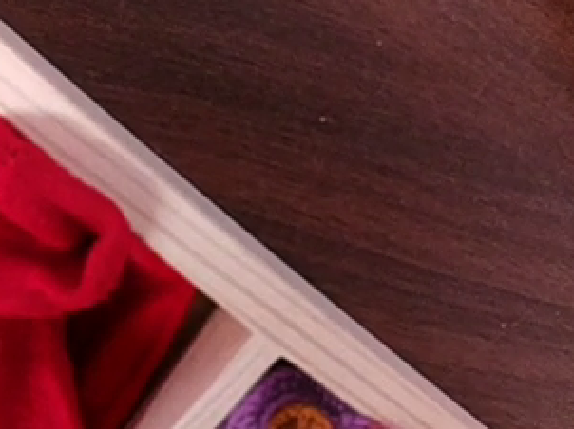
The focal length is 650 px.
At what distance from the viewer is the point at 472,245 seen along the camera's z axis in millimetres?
118

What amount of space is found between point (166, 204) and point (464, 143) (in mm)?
70

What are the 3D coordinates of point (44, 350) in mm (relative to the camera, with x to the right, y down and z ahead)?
(-30, 17, 76)

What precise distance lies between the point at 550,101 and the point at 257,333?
81 millimetres

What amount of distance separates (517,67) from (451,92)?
1.5 centimetres

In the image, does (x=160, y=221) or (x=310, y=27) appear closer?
(x=160, y=221)

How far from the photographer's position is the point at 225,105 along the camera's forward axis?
0.358ft

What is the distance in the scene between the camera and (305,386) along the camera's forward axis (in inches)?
2.81

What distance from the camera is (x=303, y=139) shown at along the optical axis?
112 mm

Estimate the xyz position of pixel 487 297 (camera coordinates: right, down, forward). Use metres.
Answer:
(0.038, 0.016, 0.119)

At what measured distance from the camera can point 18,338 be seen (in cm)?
7.4

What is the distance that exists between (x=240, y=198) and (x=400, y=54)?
0.04m

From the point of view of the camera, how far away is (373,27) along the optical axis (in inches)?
4.36

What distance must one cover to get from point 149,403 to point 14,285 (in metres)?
0.03

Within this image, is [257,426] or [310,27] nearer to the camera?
[257,426]

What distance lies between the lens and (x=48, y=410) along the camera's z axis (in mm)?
76

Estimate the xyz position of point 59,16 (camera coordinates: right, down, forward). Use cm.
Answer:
(-3.9, -3.4, 10.4)

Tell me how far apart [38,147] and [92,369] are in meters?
0.03

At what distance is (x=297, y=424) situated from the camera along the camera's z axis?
71 mm

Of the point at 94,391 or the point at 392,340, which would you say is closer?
the point at 94,391

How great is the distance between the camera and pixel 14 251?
0.213 ft
